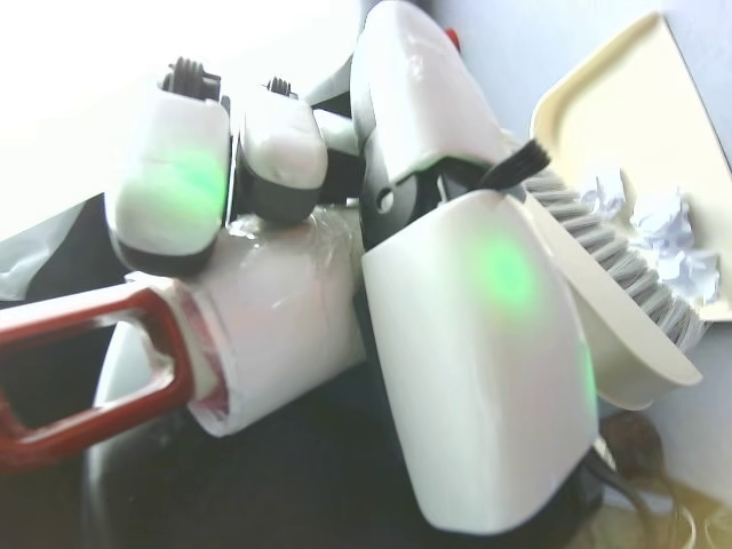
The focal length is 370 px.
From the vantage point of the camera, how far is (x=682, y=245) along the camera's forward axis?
8.16 inches

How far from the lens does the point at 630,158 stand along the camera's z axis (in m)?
0.23

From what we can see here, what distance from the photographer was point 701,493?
0.32 meters

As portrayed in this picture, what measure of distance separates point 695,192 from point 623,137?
6.0 cm

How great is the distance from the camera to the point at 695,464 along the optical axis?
1.018 ft

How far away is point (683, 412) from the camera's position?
296mm

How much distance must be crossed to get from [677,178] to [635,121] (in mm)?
45

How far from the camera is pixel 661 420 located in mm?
330

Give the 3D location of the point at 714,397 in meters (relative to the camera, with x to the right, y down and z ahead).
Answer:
(0.261, 0.077, 0.257)

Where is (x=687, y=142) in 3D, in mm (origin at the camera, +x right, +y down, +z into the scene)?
(180, -86, 193)

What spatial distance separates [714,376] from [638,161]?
0.17m

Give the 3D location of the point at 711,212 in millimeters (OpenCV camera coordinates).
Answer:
(195, -47, 195)

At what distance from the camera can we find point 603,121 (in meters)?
0.24

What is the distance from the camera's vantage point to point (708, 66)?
0.17 metres

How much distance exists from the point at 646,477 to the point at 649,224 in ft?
1.10

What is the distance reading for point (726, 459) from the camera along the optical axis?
270 millimetres
